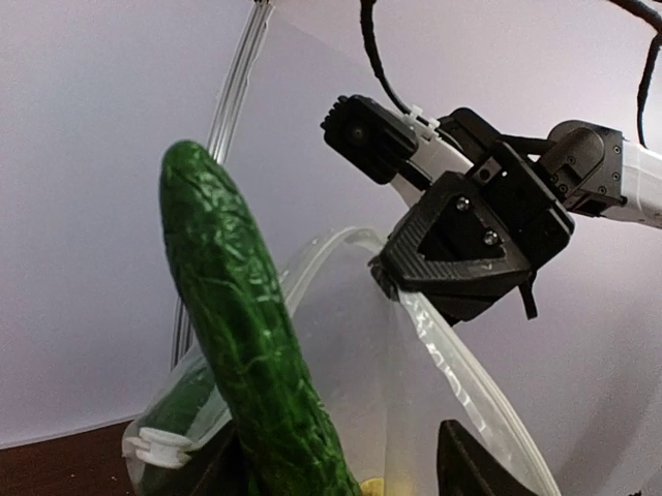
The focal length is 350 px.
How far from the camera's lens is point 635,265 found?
370mm

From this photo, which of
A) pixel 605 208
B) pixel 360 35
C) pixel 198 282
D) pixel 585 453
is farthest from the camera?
pixel 360 35

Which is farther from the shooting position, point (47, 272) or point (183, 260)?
point (47, 272)

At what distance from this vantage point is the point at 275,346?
6.5 centimetres

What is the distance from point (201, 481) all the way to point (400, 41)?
0.69m

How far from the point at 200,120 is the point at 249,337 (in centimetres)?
70.0

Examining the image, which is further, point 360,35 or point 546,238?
point 360,35

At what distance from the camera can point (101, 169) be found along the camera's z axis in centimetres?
45.5

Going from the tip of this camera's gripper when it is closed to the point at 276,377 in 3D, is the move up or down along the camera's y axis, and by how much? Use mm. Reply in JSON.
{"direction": "up", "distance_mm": 30}

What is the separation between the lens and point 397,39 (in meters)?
0.56

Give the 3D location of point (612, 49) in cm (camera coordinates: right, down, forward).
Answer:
(48.0, -36.9, 40.4)

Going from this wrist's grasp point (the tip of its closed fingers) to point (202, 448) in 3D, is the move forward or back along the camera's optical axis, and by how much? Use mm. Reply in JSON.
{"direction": "back", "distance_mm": 21}

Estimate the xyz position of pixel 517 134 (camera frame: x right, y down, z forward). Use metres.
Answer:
(0.277, -0.193, 0.472)

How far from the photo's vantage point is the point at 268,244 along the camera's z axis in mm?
623

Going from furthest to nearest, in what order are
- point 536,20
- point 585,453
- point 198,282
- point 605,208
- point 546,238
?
point 536,20 > point 585,453 > point 605,208 > point 546,238 > point 198,282

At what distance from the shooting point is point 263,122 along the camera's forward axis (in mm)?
665

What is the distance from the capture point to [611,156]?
0.640ft

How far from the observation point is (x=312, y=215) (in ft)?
1.95

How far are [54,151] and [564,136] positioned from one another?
23.81 inches

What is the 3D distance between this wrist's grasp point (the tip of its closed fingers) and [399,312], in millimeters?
46

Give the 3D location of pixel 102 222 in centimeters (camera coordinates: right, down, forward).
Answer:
(-38.2, -5.8, 47.1)

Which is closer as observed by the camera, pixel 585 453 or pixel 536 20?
pixel 585 453

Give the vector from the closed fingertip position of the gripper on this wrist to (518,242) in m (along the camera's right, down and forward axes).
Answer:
(0.085, -0.061, 0.060)

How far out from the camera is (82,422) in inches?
16.87

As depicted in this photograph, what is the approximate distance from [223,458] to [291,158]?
603 mm

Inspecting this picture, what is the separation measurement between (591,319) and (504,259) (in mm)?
383

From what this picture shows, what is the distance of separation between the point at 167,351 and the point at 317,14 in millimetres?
785
